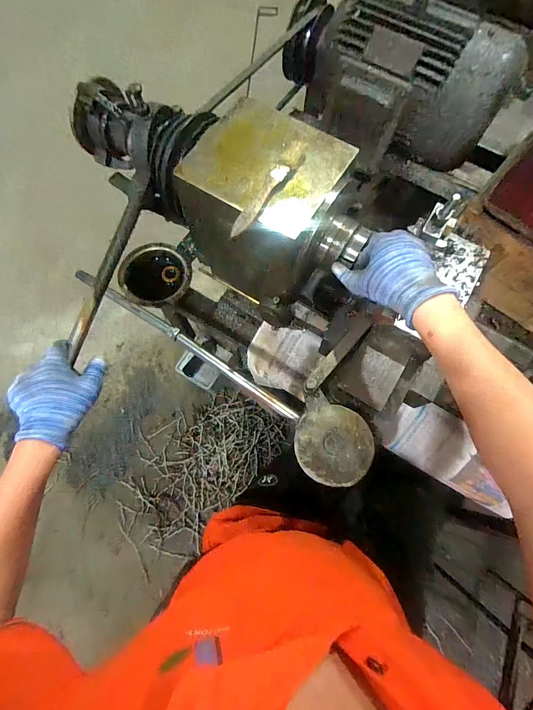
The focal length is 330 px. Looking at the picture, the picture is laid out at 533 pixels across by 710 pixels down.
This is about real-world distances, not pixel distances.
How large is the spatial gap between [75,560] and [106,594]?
0.155 meters

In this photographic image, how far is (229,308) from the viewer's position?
0.664 m

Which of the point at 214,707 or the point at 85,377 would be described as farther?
the point at 85,377

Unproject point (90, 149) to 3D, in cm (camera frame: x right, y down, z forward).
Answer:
(-27.9, -32.5, 52.0)

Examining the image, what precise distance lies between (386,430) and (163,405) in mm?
978

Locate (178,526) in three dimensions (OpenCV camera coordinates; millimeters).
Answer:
(-320, 619, 1191)

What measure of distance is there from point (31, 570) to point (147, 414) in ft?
1.977

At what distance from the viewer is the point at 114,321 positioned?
1387 mm

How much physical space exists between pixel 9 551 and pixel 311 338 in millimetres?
489

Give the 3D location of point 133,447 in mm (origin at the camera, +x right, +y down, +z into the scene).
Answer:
(-520, 361, 1283)

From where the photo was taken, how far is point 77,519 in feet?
3.836

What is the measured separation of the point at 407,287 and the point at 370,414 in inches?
7.40

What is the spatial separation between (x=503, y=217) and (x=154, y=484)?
1280 mm

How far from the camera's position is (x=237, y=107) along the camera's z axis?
422 millimetres

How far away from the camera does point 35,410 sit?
353mm

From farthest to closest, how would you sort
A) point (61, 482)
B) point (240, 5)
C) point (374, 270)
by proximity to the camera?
1. point (240, 5)
2. point (61, 482)
3. point (374, 270)

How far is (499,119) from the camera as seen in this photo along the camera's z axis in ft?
2.891

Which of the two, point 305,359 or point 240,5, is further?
point 240,5

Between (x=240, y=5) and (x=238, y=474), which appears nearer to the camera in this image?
(x=238, y=474)

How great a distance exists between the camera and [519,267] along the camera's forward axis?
56.6 centimetres

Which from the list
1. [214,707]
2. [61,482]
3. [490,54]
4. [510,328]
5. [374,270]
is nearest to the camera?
[214,707]

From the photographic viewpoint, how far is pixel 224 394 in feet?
4.309

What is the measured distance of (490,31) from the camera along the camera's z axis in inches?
18.74
